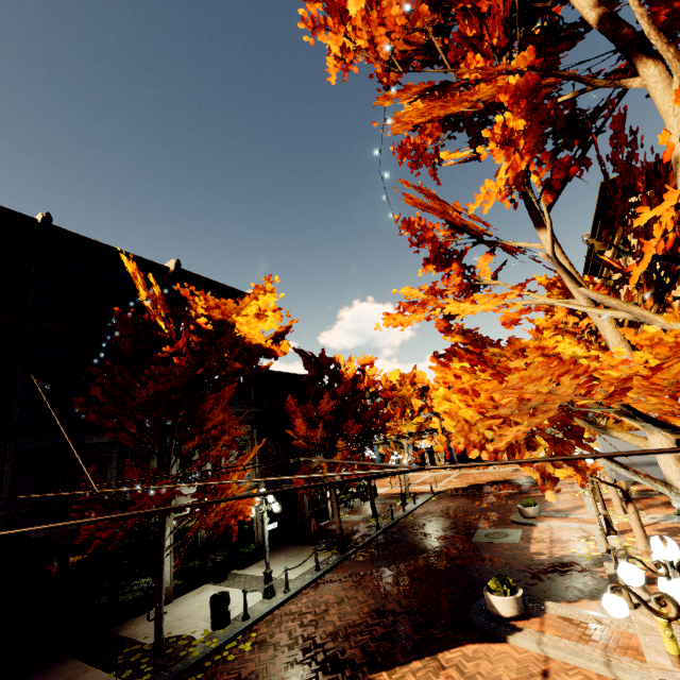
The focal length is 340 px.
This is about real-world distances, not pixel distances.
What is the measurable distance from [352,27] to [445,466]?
21.2 feet

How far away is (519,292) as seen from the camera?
19.2 feet

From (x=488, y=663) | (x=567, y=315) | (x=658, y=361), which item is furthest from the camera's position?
(x=567, y=315)

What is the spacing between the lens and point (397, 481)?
36906 millimetres

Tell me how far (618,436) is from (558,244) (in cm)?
343

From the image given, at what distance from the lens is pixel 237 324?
1034 cm

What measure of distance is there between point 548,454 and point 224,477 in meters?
10.2

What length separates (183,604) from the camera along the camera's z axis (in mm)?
12844

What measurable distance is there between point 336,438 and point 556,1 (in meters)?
17.8

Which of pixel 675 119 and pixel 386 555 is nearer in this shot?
pixel 675 119

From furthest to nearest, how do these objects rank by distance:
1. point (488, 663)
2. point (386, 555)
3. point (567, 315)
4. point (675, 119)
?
point (386, 555), point (567, 315), point (488, 663), point (675, 119)

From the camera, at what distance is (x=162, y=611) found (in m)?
9.83

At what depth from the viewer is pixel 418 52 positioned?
823 centimetres

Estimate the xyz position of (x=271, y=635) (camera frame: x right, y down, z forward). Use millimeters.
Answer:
(-2047, 8839, 10156)

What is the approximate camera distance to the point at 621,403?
3270 mm

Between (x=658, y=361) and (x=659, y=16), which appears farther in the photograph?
(x=659, y=16)

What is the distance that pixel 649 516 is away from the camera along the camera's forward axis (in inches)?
610

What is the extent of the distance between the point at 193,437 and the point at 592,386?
39.5ft

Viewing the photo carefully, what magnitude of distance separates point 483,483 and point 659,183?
96.5 feet

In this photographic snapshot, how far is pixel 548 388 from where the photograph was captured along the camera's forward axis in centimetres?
282

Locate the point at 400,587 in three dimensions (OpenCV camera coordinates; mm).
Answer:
(2153, 8861, 12195)

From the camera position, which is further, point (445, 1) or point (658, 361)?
point (445, 1)

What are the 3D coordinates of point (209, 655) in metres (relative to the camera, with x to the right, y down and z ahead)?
(-3.62, 8.77, 9.46)
